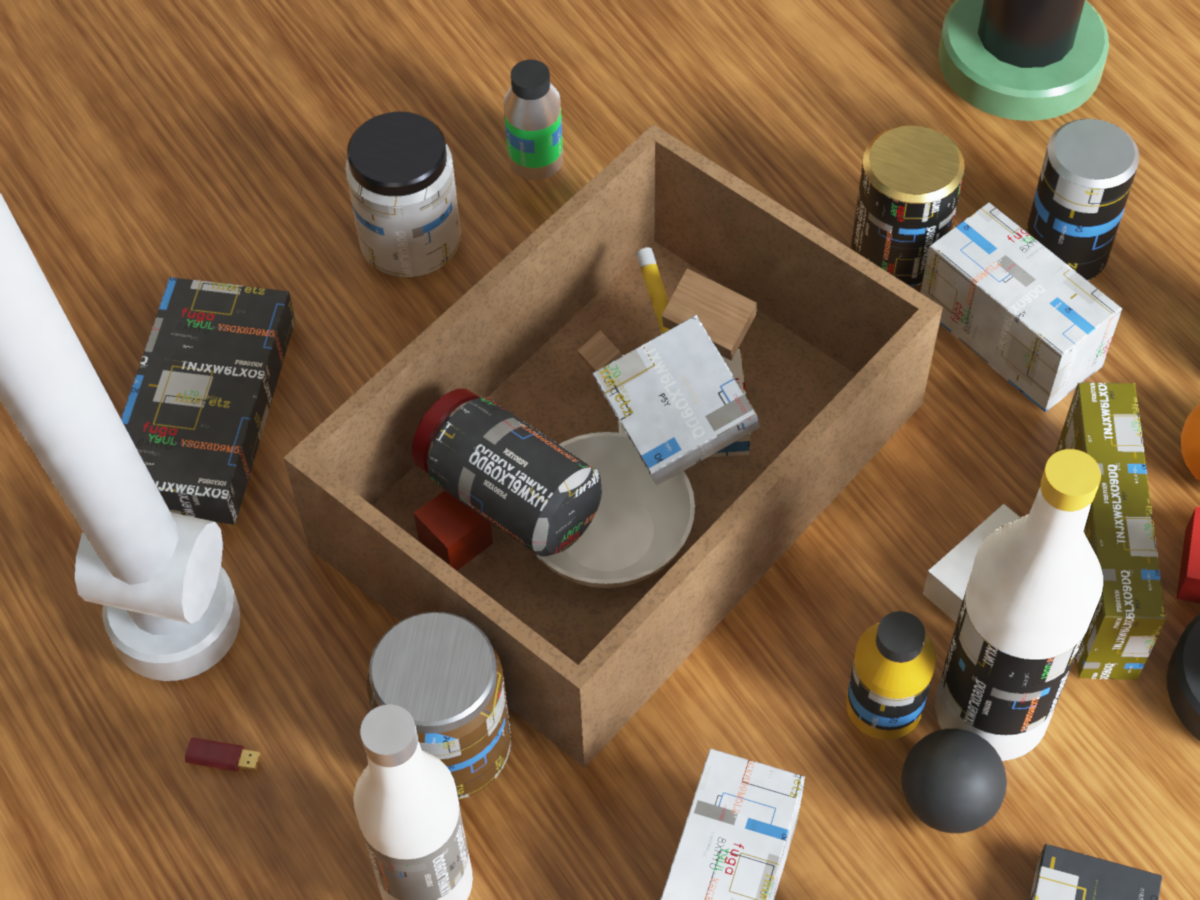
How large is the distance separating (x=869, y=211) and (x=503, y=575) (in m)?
0.383

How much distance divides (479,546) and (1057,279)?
1.506 ft

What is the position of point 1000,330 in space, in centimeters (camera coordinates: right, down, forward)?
(29.1, -8.7, 146.0)

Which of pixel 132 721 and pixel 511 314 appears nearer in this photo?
pixel 132 721

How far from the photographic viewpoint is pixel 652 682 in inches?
52.91

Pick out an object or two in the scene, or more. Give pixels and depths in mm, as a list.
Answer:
- ball [954,780]: 1255 mm
- box [207,392]: 1454 mm

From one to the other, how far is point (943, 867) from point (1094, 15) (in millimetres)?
740

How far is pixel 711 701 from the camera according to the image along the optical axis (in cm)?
135.7

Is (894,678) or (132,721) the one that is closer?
(894,678)

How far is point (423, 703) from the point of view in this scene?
1.231m

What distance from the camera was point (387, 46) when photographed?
1686 mm

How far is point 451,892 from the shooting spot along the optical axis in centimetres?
124.9

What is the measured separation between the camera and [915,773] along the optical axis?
4.166 ft

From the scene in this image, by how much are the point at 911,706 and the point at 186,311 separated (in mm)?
608

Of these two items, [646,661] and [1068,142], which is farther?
[1068,142]

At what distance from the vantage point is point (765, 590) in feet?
4.599

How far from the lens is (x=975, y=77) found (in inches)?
63.47

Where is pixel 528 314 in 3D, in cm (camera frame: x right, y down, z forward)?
(-5.2, -9.9, 146.5)
